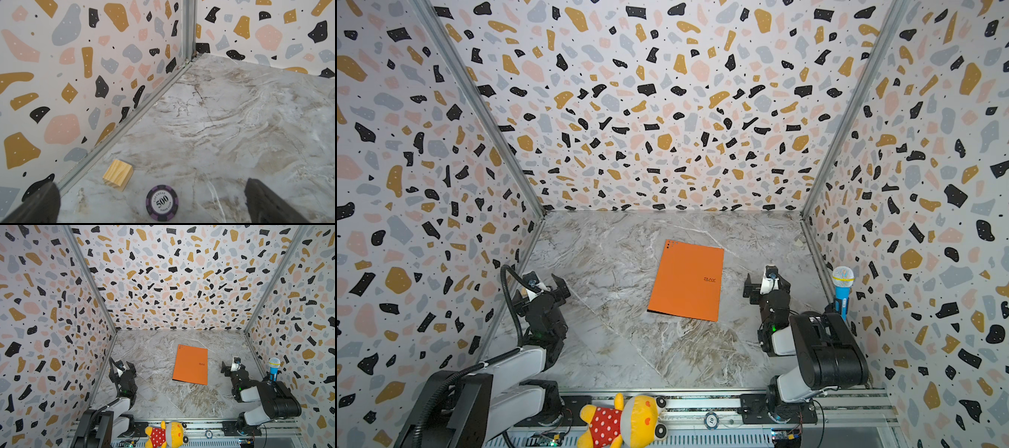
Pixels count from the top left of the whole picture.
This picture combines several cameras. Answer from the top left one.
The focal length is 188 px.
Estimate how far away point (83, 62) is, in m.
0.311
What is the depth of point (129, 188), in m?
0.252
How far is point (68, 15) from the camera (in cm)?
27.3
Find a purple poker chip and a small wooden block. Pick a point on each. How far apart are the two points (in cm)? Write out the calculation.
Purple poker chip: pixel (161, 202), depth: about 23.1 cm
Small wooden block: pixel (118, 174), depth: about 25.4 cm
Difference across the image: about 6.1 cm
Depth difference = 25.4 - 23.1 = 2.3 cm
Total distance = sqrt(difference across the image^2 + depth difference^2) = sqrt(6.1^2 + 2.3^2) = 6.5 cm
